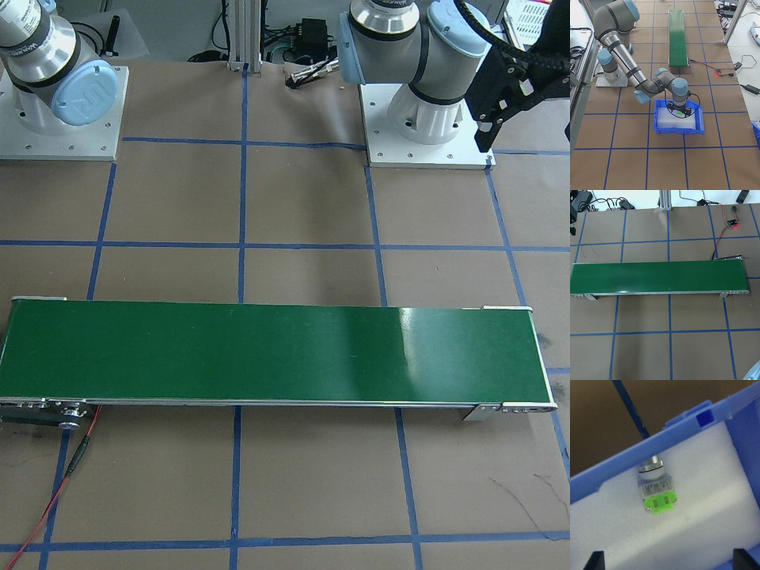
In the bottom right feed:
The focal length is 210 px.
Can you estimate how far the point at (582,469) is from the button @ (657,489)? ~9.8 centimeters
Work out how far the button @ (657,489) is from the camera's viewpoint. ~25.6 centimeters
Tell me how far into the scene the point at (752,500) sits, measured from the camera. ~29.3 centimeters
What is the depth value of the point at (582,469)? ~25.6 centimeters
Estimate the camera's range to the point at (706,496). ~28.1 centimeters
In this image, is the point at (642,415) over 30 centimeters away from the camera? No
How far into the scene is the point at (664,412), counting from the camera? ~26.1 centimeters
